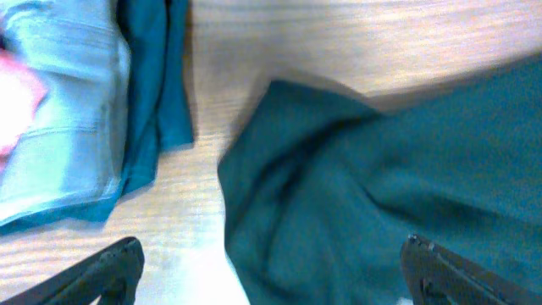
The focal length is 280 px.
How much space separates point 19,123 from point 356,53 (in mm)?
232

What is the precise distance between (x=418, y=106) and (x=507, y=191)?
10.3 cm

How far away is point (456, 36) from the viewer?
0.766 feet

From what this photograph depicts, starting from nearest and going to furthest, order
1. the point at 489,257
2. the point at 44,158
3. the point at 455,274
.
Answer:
1. the point at 455,274
2. the point at 44,158
3. the point at 489,257

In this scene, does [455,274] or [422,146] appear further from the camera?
[422,146]

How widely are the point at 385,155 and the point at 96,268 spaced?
21.7 centimetres

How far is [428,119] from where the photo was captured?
232 mm

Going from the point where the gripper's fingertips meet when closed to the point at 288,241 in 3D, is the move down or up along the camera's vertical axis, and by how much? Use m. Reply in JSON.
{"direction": "down", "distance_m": 0.041}

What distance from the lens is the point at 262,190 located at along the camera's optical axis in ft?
0.77

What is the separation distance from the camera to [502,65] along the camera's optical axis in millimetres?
232

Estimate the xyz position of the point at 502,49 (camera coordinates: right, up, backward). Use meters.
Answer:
(0.196, 0.088, -0.232)

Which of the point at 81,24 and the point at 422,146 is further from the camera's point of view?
the point at 422,146

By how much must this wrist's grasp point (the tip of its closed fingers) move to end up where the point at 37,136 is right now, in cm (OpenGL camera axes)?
(-11.6, 4.2, -4.0)

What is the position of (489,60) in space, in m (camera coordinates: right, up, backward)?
(0.185, 0.079, -0.232)

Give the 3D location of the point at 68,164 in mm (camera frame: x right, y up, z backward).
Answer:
(-102, -6, -136)

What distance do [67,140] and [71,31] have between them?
58mm

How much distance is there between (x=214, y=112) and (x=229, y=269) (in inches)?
5.33

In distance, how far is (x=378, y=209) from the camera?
0.23 metres

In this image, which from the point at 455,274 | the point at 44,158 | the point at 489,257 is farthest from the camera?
the point at 489,257

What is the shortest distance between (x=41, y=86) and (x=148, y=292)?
0.600ft

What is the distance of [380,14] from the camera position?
0.23m

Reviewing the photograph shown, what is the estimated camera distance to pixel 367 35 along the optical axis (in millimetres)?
235

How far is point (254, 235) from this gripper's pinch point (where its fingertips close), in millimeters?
144

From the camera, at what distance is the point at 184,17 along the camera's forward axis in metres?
0.22

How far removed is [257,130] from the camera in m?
0.23

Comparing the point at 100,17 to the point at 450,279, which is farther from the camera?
the point at 100,17

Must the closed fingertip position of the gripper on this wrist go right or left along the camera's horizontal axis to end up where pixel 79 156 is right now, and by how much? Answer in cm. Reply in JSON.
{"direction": "left", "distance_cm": 9.7}
